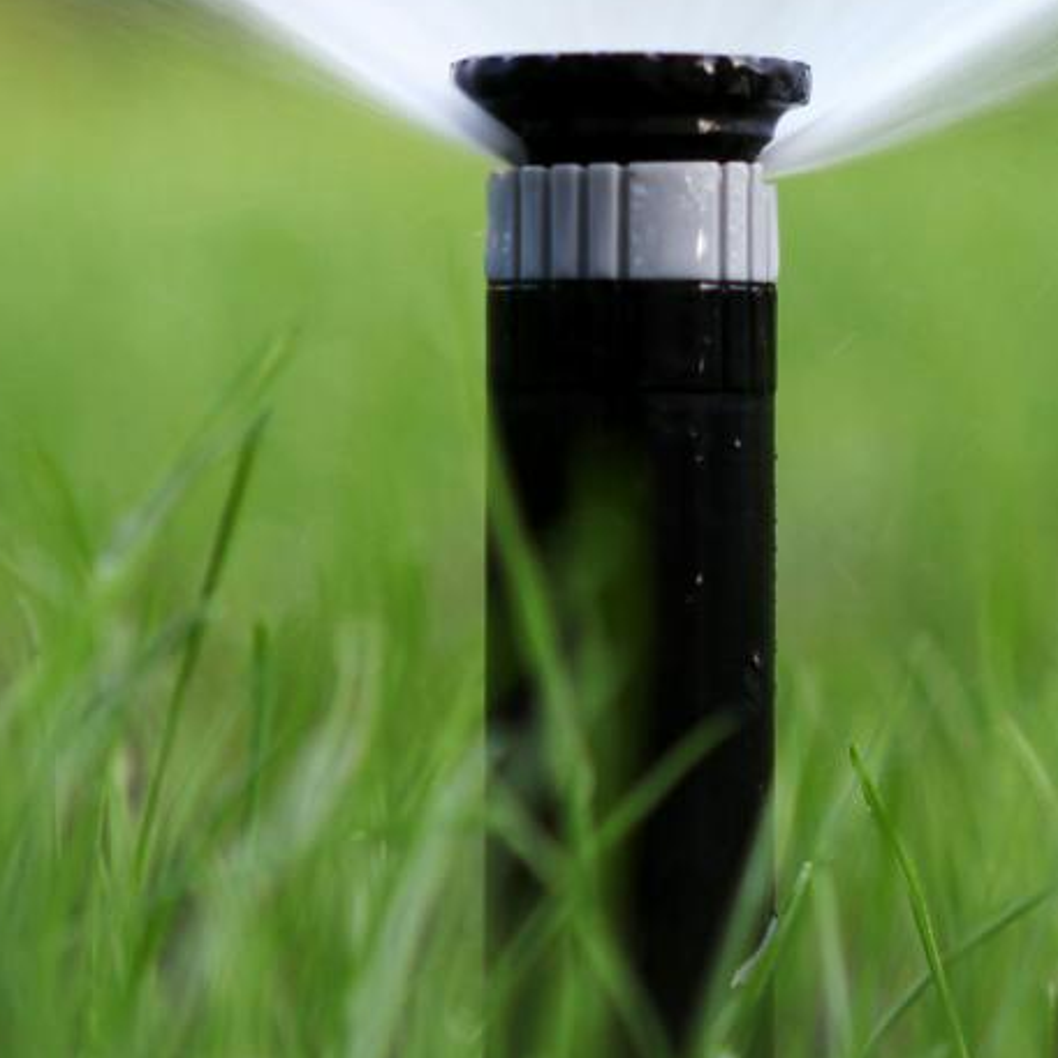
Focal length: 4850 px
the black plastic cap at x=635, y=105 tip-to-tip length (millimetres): 24
